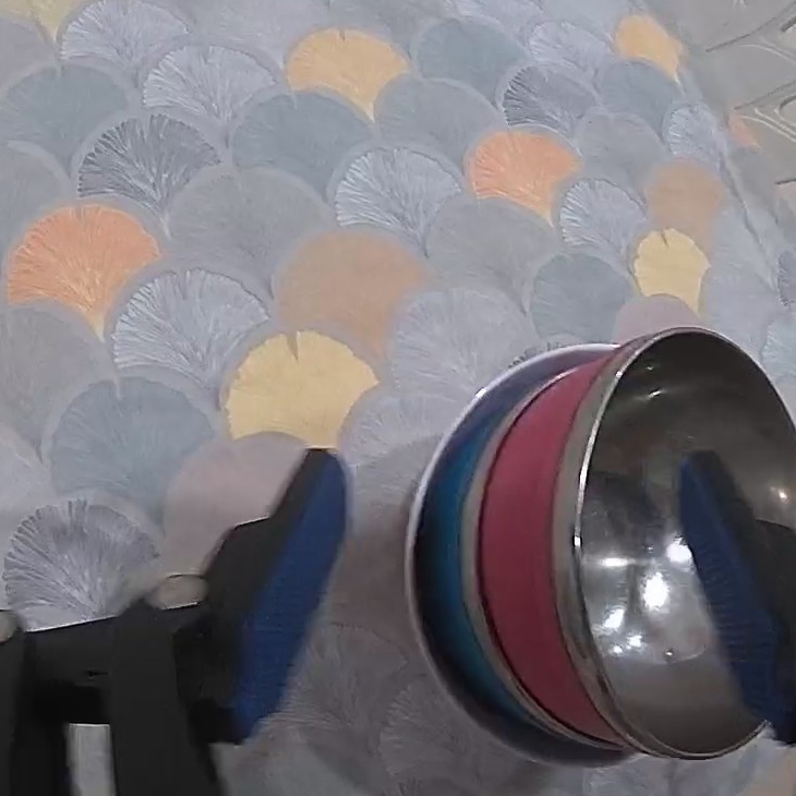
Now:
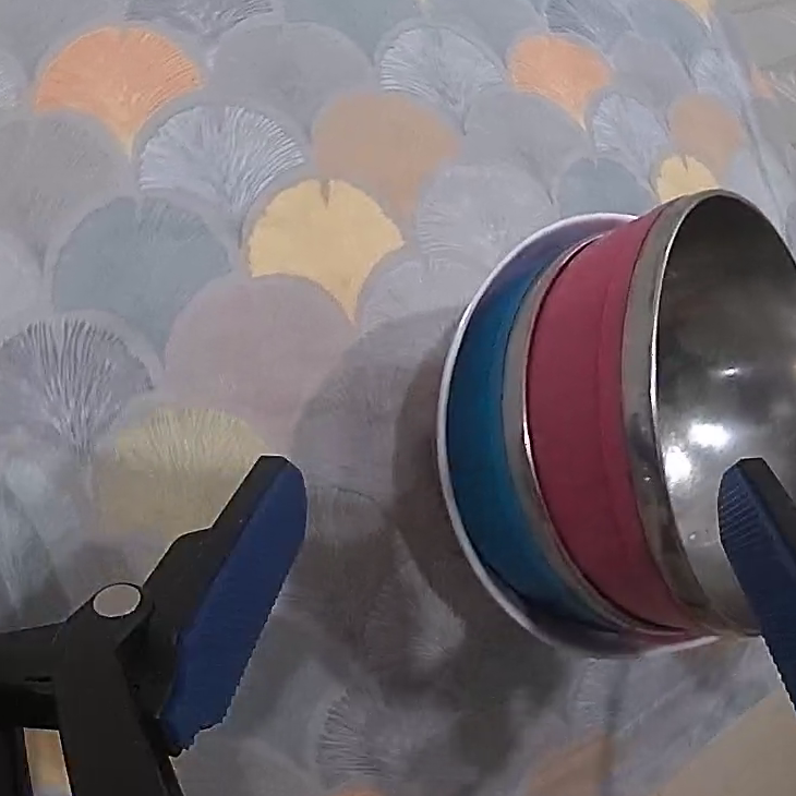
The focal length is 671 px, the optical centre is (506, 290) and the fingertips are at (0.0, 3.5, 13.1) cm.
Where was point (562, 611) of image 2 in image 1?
[539, 730]
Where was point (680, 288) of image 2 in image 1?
[631, 429]
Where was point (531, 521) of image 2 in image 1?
[492, 663]
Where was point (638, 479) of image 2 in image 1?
[573, 635]
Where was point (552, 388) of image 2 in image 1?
[500, 545]
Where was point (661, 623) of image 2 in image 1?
[613, 742]
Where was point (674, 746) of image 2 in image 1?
out of view
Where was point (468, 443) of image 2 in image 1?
[436, 586]
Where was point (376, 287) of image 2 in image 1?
[355, 429]
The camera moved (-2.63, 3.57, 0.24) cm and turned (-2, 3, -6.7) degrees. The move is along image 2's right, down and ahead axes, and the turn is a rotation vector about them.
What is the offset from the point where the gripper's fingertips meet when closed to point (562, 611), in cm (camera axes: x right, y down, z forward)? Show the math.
In image 1: (539, 730)
Lens distortion: large, but it has little effect on this depth
With the camera's turn undone = (539, 730) rotated by (2, -3, 6.7) degrees = (454, 696)
Shift in x = 454 − 562 = -108 px
Pixels from centre = 454 − 506 = -52 px
Depth = (focal length × move right − pixels from centre × move ahead) / shift = (671 × (-2.63) − (-52) × 0.24) / (-108) = (-1764.73 − (-12.48)) / (-108) = -1752.25 / (-108) = 16.2 cm
Right of the camera ≈ 1.5 cm
Down from the camera ≈ 8.4 cm
Offset = (right, down, depth) − fingertips = (1.5, 8.4, 16.2) − (0.0, 3.5, 13.1) = (1.5, 4.9, 3.1) cm
Between the fingers? no
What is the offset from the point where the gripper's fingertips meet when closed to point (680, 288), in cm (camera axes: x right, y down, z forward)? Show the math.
In image 1: (631, 429)
Lens distortion: small
With the camera's turn undone = (631, 429) rotated by (2, -3, 6.7) degrees = (579, 415)
Shift in y = 415 − 288 = 127 px
Pixels from centre = 415 − 290 = 125 px
Depth = (focal length × move down − pixels from centre × move ahead) / shift = (671 × 3.57 − 125 × 0.24) / 127 = (2395.47 − 30) / 127 = 2365.47 / 127 = 18.6 cm
Right of the camera ≈ 5.0 cm
Down from the camera ≈ -0.1 cm
Offset = (right, down, depth) − fingertips = (5.0, -0.1, 18.6) − (0.0, 3.5, 13.1) = (5.0, -3.6, 5.5) cm
Between the fingers? no
